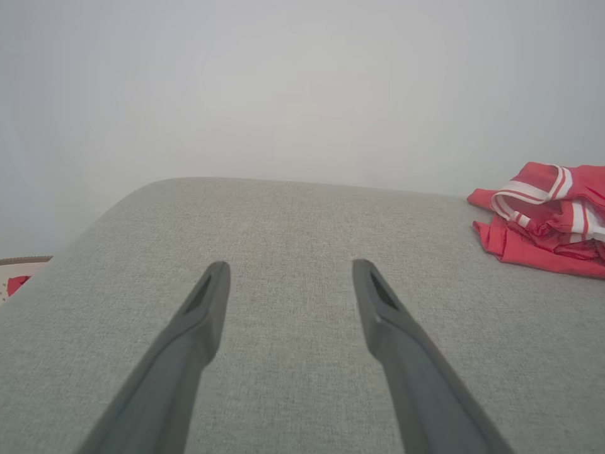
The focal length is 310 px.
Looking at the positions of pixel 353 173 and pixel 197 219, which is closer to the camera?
pixel 197 219

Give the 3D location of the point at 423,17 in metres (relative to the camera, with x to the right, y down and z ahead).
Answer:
(0.210, -0.365, 0.529)

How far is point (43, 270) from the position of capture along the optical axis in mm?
317

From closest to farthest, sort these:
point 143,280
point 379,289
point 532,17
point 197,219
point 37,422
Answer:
point 379,289 < point 37,422 < point 143,280 < point 197,219 < point 532,17

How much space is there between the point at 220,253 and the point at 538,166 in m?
0.386

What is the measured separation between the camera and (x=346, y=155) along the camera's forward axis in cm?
66.4

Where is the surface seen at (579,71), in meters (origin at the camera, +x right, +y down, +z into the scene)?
(0.523, -0.293, 0.565)

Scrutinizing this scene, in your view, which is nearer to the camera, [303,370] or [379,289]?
[379,289]

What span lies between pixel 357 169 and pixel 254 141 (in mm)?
229

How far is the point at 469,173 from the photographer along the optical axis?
0.677 metres

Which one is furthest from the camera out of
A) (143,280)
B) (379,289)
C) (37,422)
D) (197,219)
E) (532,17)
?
(532,17)

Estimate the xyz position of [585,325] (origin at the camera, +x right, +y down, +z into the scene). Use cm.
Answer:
(23.8, 8.3, 25.9)

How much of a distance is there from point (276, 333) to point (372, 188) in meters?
0.301

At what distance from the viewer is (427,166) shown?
2.210ft

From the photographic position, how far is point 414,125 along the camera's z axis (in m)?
0.628

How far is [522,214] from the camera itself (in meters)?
0.367

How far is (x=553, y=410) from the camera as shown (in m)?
0.205

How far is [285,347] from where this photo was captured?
0.233 metres

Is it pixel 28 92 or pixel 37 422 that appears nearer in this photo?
pixel 37 422

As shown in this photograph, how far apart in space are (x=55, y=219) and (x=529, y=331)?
969mm

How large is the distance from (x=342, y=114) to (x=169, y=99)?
352mm

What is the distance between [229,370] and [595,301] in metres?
0.329

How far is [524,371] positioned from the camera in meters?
0.225
